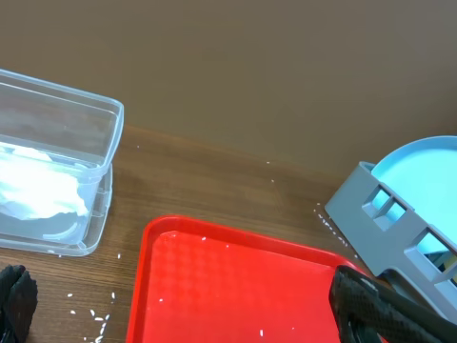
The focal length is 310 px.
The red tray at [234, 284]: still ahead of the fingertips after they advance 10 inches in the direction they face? no
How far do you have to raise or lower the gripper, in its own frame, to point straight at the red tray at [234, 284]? down 7.3 inches
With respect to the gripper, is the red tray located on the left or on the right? right
